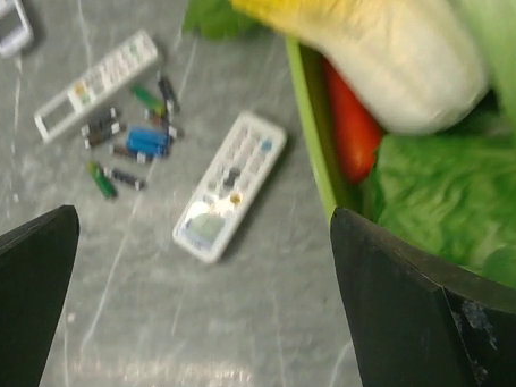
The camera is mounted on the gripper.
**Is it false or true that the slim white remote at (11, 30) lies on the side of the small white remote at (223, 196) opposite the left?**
false

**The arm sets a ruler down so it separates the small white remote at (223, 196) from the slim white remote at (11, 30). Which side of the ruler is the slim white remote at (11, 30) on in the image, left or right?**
left

